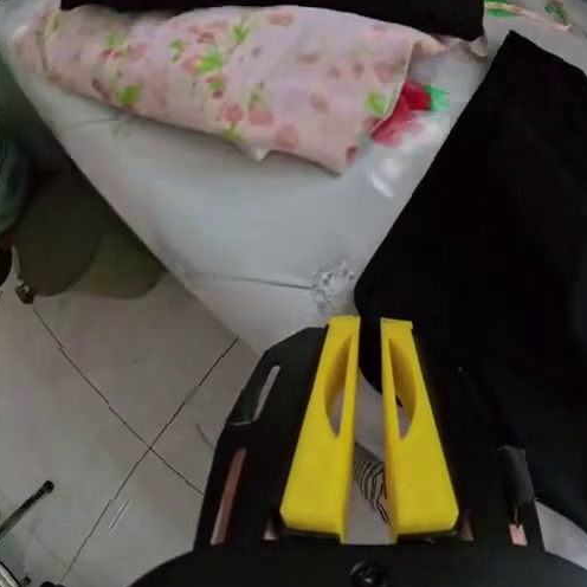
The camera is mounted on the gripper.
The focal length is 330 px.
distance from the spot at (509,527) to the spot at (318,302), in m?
They're about 0.177 m apart.

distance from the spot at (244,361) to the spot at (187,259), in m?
They're about 0.940 m apart.

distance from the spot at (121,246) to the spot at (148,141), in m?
They're about 0.688 m apart.

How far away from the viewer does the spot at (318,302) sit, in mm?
It's 216 mm away.

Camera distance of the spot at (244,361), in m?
Approximately 1.140 m.

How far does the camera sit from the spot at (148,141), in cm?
I'd say 23.8 cm.

